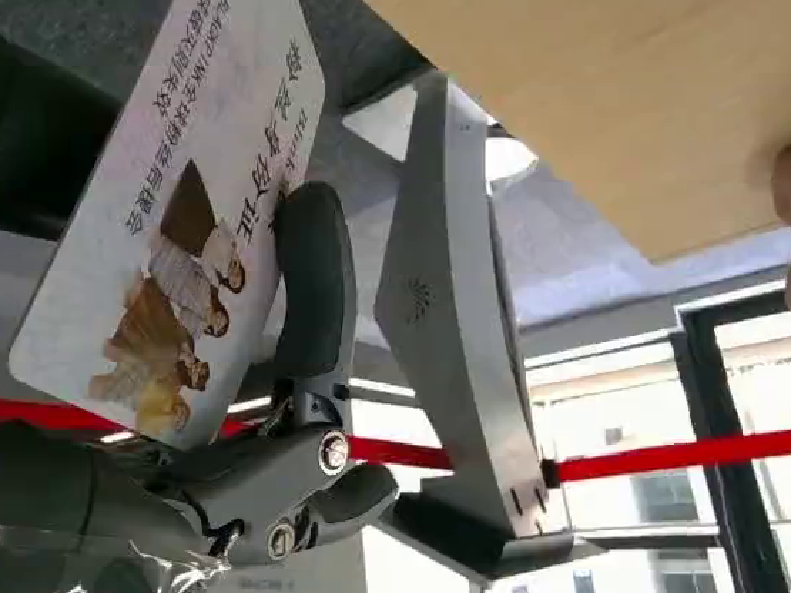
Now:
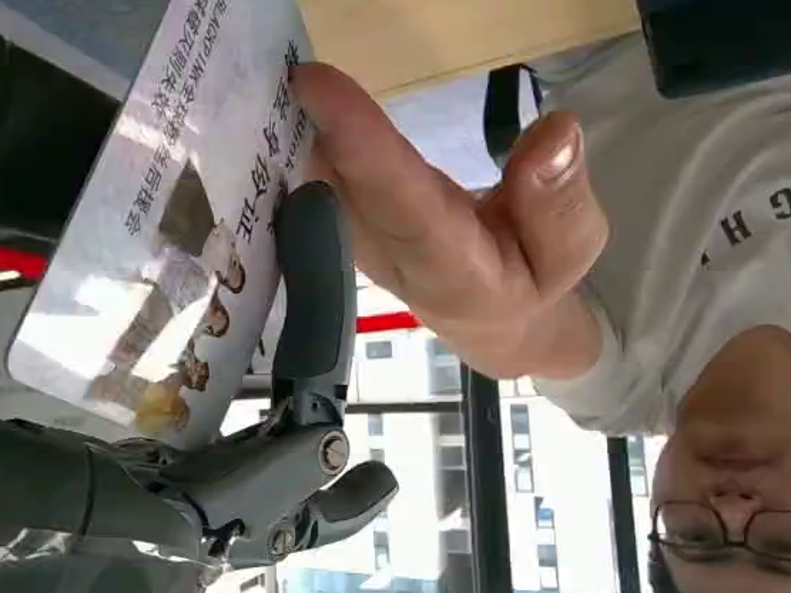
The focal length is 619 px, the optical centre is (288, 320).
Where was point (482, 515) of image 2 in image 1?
out of view
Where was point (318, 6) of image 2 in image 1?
[720, 150]
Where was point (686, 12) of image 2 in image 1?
out of view
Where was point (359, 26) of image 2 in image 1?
[764, 163]
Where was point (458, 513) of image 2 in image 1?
out of view
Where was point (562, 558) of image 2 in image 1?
out of view
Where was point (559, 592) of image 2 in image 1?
out of view
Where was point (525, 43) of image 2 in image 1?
out of view
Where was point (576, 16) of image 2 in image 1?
out of view
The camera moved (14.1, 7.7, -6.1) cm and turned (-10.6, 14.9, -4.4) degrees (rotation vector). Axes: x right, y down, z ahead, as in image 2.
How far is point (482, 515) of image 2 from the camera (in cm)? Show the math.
Match in image 1: out of view, so can't triangulate
Depth ≈ 304.2 cm
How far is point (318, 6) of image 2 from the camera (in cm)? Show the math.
Match in image 1: (720, 150)
Lens distortion: small
Without the rotation = (720, 150) rotated by (10.6, -14.9, 4.4) degrees = (545, 78)
Disparity in x = 545 - 318 = 227 px
Pixels from centre = 545 - 288 = 257 px
Depth = (focal length * move right - pixels from centre * move ahead) / disparity = (619 * 14.1 - 257 * (-6.1)) / 227 = (8727.9 - (-1567.7)) / 227 = 10295.6 / 227 = 45.4 cm
